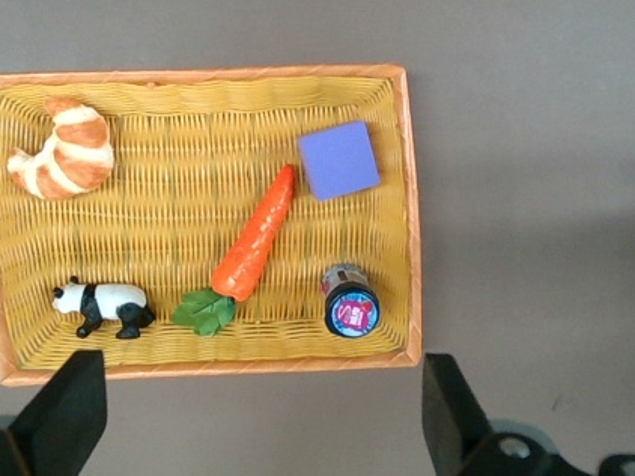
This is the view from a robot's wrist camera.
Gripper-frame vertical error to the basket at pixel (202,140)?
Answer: It's 0.055 m up in the gripper's frame.
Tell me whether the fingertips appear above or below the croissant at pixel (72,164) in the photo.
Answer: The fingertips appear below the croissant at pixel (72,164) in the photo.
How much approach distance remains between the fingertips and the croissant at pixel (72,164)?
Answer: 0.368 m ahead.
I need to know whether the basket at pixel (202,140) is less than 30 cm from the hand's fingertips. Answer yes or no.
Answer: No.
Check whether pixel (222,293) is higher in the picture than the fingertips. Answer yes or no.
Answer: Yes.
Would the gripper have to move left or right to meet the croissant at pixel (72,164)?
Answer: Left, judging by the image.
